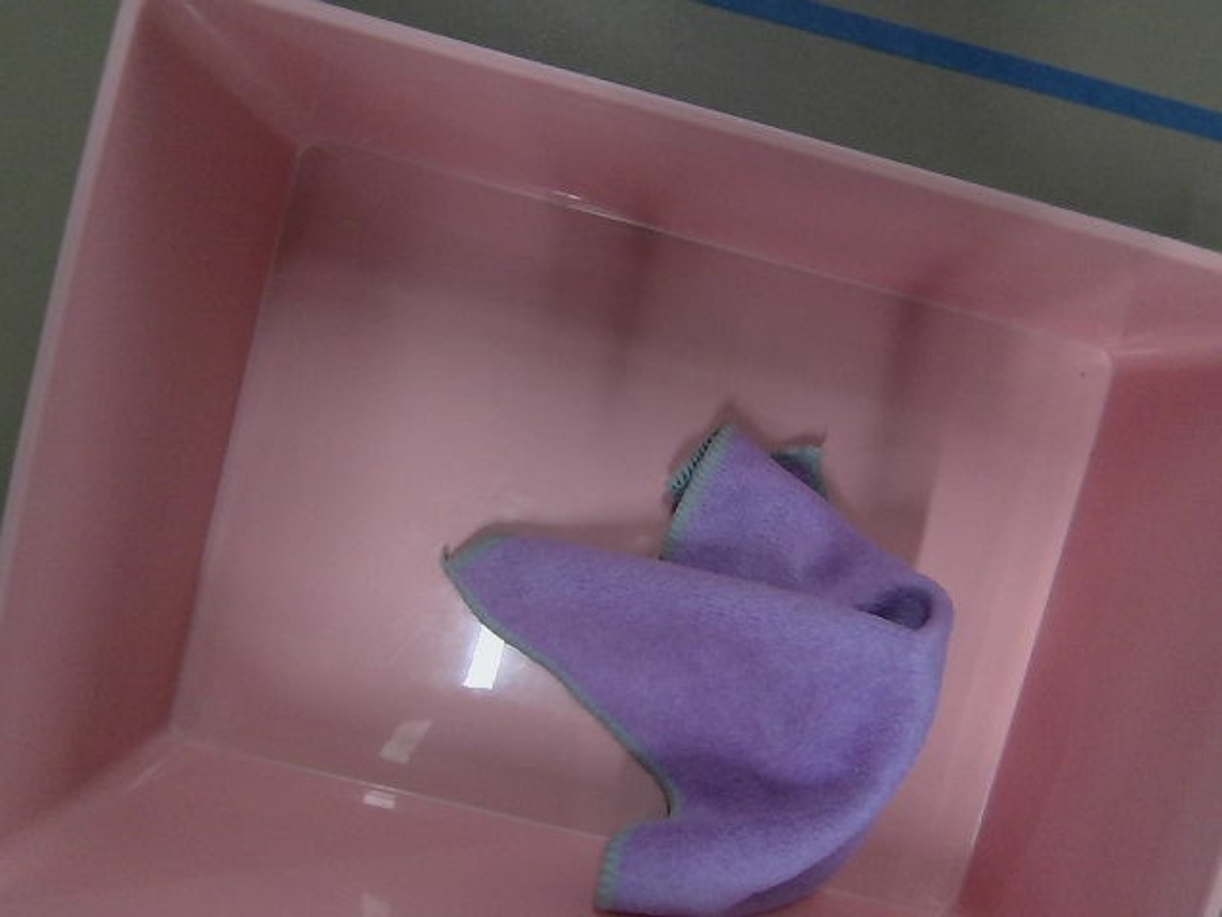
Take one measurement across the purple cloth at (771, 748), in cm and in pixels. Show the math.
True size ≈ 13.5 cm
Edges: (668, 521), (828, 874)
Apparent size = √((828 − 668)² + (874 − 521)²) = 388 px
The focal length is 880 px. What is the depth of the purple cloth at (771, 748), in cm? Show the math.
Distance from the camera = focal length × true size / apparent size = 880 × 13.5 / 388 = 30.6 cm
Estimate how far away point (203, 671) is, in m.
0.316
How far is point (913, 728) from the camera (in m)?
0.263
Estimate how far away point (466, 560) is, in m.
0.306
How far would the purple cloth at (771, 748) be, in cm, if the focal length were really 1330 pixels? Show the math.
Distance from the camera = focal length × true size / apparent size = 1330 × 13.5 / 388 = 46.3 cm
